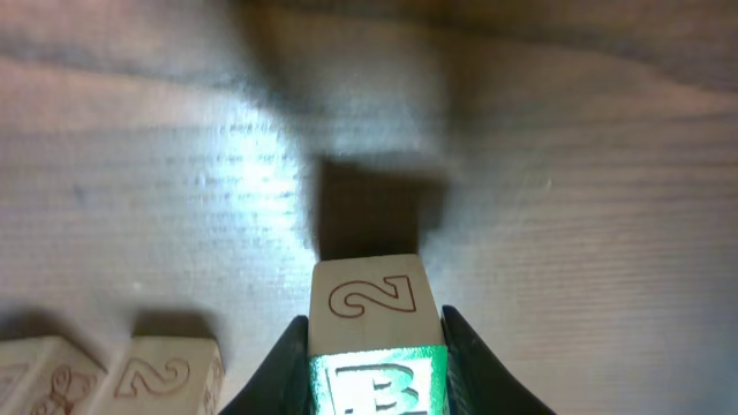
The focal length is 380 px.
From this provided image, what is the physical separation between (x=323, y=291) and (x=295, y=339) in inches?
0.68

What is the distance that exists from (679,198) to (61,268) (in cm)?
17.4

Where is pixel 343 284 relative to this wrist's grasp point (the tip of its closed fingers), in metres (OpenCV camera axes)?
(-0.006, -0.015, 0.001)

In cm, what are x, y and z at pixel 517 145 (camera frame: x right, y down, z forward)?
(3.6, -1.4, 8.8)

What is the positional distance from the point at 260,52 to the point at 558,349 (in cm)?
15.2

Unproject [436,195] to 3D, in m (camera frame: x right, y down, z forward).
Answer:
(0.018, -0.003, 0.096)

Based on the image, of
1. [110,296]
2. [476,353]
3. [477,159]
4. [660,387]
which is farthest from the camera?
[660,387]

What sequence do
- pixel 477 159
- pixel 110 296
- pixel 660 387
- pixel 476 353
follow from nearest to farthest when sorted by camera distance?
pixel 476 353 < pixel 477 159 < pixel 110 296 < pixel 660 387

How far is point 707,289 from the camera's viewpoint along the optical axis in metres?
0.127

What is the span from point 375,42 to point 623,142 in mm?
64

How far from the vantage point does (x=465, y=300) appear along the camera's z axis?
0.124 metres

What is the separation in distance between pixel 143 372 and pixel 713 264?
188 millimetres

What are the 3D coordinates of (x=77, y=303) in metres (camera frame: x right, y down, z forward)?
(-0.091, 0.031, 0.117)

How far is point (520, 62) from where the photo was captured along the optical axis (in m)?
0.075

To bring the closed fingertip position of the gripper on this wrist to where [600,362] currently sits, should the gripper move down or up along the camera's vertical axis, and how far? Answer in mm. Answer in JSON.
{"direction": "down", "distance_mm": 32}

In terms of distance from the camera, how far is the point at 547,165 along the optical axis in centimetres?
9.1

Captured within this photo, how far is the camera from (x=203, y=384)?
121 millimetres

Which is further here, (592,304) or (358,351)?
(592,304)

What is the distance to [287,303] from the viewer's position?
0.121 meters

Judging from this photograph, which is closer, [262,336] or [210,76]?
[210,76]

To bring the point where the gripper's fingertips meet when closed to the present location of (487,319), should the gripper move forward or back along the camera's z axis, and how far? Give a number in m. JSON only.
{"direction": "forward", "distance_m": 0.038}

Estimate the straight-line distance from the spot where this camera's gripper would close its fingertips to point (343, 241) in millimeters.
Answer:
27

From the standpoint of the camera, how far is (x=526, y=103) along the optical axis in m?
0.081

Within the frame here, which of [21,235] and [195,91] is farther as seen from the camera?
[21,235]

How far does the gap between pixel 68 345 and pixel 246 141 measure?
0.109 metres

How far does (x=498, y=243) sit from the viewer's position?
0.355 feet

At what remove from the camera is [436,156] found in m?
0.088
